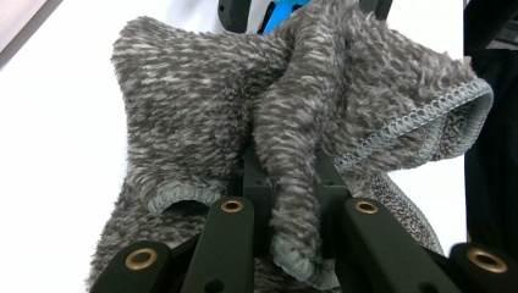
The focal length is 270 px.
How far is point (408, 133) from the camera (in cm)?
9.5
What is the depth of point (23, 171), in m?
0.144
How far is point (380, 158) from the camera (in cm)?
9.9
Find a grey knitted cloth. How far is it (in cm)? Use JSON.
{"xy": [330, 84], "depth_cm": 8.8}
